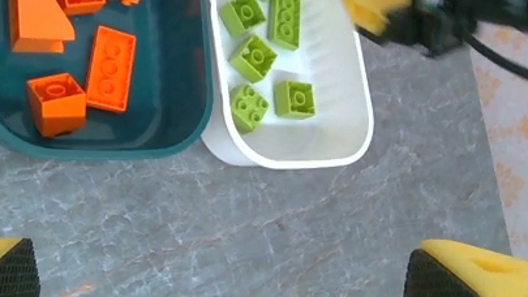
Robot, how far are your fingertips from the table before teal tub @ [196, 262]?
a. 36.3 inches b. 60.6 inches c. 21.8 inches d. 13.1 inches

d.

